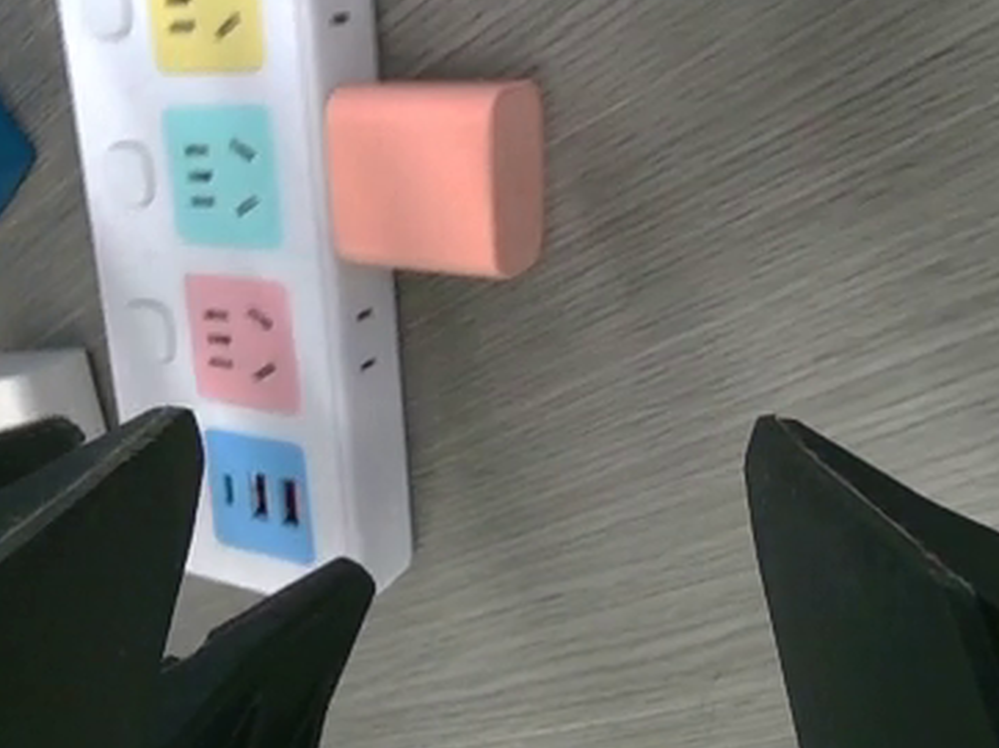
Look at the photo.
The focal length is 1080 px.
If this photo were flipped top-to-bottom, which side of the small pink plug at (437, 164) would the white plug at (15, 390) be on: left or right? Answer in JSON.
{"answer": "left"}
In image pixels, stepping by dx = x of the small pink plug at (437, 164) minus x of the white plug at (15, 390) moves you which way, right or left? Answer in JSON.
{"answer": "right"}
